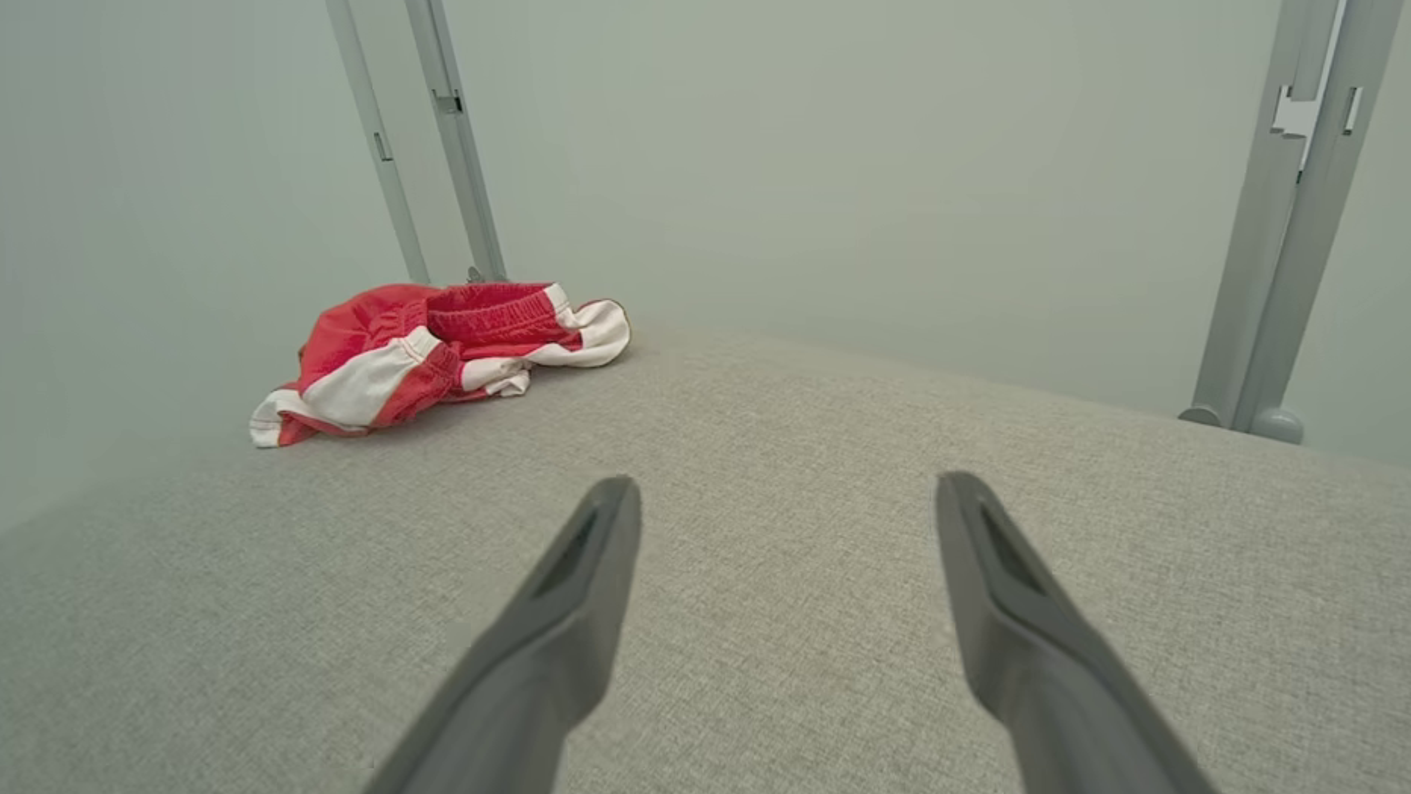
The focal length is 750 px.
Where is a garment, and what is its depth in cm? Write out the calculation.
Position in the image: (415, 347)
Opposite edges: (299, 378), (610, 301)
Size in the image = sqrt((610 - 299)^2 + (378 - 301)^2) = 320 px
Physical size ≈ 19.1 cm
Depth = focal length * physical size / size in the image = 750 * 19.1 / 320 = 44.8 cm
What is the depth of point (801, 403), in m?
0.429
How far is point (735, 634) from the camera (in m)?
0.272
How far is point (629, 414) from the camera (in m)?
0.431
